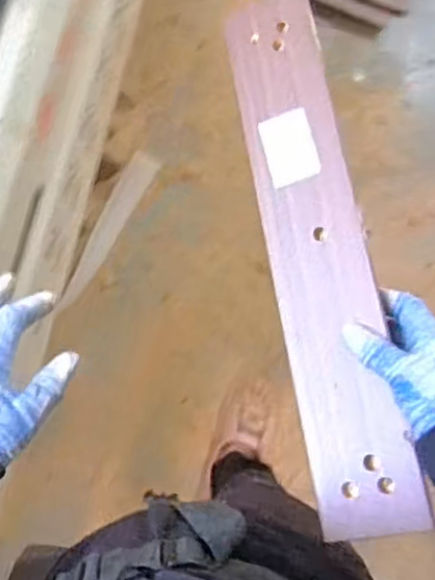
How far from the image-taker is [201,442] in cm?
141.2

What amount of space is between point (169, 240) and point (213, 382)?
0.313 m

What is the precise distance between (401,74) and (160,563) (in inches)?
56.20

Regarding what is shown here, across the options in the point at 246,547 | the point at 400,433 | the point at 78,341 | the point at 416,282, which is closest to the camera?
the point at 246,547

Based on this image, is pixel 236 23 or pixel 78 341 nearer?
pixel 236 23

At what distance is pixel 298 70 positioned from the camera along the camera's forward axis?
0.601 metres

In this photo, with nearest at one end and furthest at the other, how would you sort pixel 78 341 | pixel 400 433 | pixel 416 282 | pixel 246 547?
1. pixel 246 547
2. pixel 400 433
3. pixel 78 341
4. pixel 416 282

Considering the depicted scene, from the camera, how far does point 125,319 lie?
1.416m

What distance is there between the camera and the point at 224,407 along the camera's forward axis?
1.437 m

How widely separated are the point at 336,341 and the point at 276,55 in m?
0.260

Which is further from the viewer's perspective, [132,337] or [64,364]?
[132,337]

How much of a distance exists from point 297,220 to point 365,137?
106.1 centimetres

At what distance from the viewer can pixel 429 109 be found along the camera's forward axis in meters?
1.575

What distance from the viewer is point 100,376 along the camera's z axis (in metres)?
1.387

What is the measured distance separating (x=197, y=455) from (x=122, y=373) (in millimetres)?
220

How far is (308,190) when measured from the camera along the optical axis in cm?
57.8

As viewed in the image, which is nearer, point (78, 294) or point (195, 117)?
point (78, 294)

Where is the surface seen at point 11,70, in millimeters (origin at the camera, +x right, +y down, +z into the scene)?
(-206, -220, 664)

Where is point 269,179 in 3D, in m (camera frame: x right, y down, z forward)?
(0.044, -0.096, 0.591)

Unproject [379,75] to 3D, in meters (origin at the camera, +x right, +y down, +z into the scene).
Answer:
(0.380, -0.504, 1.593)

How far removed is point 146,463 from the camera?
4.554ft

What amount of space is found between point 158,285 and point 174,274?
42 mm

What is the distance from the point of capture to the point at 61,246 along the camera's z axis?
109.3cm
